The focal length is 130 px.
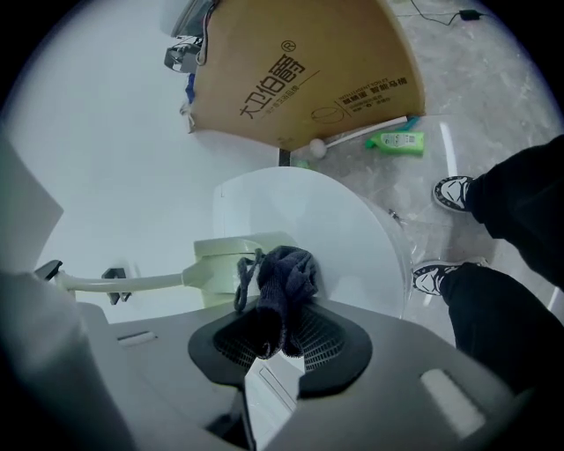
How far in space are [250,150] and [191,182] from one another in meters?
0.382

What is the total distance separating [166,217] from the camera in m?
0.530

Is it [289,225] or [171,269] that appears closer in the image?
[289,225]

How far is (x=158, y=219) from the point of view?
1.659ft

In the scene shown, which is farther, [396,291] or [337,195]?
[337,195]

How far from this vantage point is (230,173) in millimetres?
675

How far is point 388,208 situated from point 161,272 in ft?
3.571

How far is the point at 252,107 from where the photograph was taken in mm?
402

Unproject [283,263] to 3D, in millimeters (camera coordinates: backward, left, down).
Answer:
(-98, -1, 26)

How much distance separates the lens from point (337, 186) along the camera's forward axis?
0.115 metres

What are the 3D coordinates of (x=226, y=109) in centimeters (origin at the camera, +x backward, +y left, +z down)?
(-40.6, 22.5, -48.2)

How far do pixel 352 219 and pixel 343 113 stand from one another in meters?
0.562

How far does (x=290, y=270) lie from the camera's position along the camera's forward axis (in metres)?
0.097

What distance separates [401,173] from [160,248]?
3.617ft

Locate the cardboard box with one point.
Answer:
(300,79)

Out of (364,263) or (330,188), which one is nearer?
(364,263)

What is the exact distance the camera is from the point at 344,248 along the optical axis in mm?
116

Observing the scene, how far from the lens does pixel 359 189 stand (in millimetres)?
517
